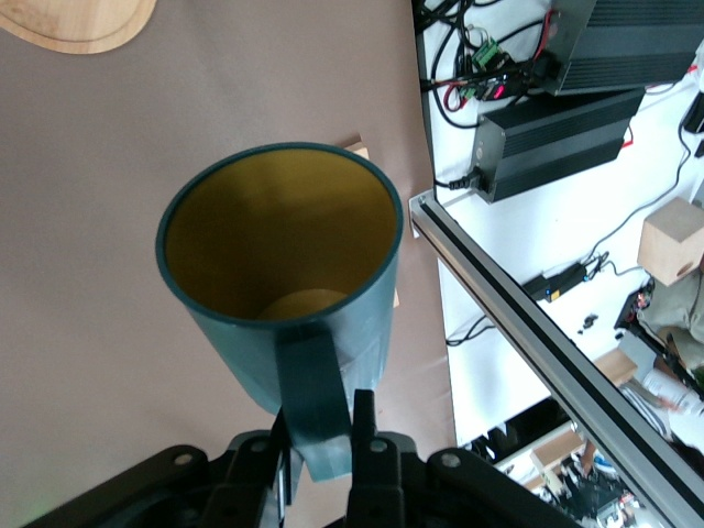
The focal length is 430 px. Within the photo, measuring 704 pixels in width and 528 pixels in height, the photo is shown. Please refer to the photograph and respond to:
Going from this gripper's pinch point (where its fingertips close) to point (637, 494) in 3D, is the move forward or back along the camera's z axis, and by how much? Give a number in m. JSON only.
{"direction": "forward", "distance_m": 0.194}

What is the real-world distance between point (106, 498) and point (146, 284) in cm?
47.4

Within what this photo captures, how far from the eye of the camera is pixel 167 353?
2.017 feet

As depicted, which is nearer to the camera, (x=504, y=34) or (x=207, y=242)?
(x=207, y=242)

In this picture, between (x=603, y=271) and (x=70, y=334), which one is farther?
(x=603, y=271)

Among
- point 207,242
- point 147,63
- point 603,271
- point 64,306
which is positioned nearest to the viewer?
point 207,242

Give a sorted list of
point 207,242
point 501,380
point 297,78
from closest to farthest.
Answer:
point 207,242
point 297,78
point 501,380

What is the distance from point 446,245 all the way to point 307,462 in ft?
1.512

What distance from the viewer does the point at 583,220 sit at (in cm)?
86.8

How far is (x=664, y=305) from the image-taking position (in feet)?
4.829

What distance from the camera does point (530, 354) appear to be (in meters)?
0.446

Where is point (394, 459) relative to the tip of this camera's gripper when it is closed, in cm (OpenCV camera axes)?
(2.1, -1.2, -5.2)

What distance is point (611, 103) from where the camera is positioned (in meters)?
0.580

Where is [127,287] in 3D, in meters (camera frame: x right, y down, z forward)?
(-0.276, 0.023, 0.513)

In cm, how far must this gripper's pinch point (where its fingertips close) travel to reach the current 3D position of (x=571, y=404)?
33.2

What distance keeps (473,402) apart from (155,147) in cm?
116.1

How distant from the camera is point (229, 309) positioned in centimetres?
18.2

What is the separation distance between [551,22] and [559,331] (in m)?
0.373

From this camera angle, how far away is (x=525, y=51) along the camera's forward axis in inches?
21.02

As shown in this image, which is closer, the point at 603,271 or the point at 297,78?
the point at 297,78

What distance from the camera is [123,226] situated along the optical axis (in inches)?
18.11

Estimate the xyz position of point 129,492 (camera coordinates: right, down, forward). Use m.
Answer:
(-0.052, 0.051, 0.097)

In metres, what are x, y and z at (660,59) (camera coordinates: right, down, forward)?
(0.406, -0.278, 0.564)

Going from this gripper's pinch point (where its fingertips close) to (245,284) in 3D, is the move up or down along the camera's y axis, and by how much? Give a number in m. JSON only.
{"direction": "up", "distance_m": 0.055}

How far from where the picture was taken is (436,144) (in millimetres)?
578

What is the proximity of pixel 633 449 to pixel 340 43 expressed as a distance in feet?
1.525

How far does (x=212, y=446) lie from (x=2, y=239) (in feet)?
1.859
